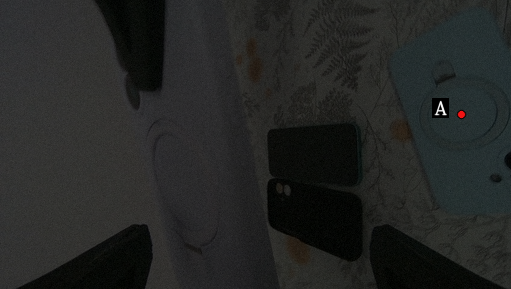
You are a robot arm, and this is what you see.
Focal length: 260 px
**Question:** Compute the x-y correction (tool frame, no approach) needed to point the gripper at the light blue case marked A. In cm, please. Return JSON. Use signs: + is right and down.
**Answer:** {"right_cm": 15.5, "down_cm": -0.7}

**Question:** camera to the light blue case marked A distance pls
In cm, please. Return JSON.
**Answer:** {"result_cm": 20.0}

